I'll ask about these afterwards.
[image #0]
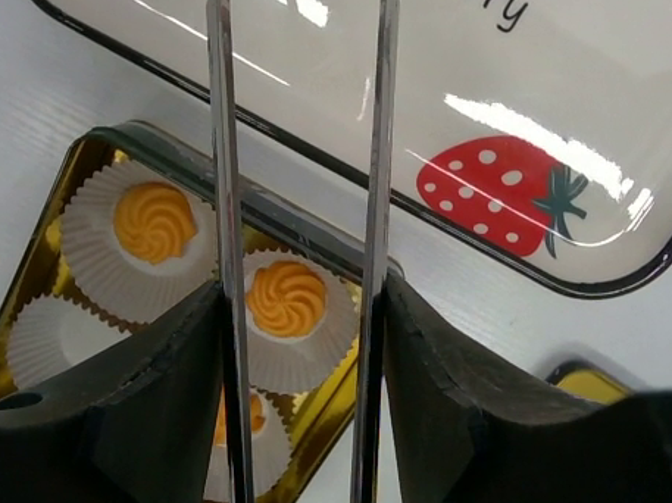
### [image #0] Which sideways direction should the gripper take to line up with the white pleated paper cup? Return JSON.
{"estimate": "left"}

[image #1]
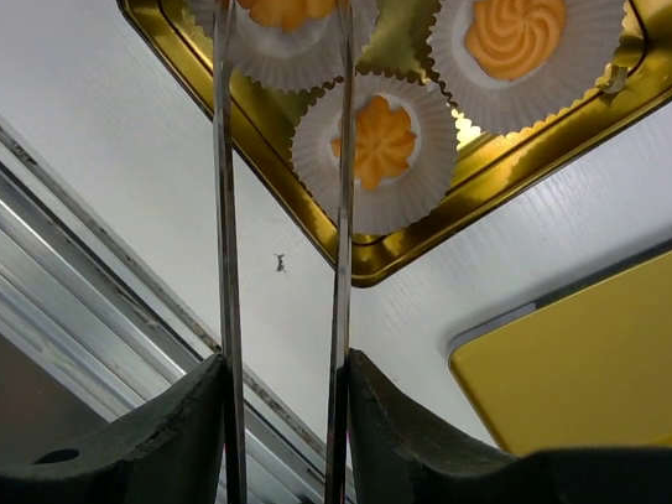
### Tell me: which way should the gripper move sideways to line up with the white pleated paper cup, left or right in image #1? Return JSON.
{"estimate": "right"}

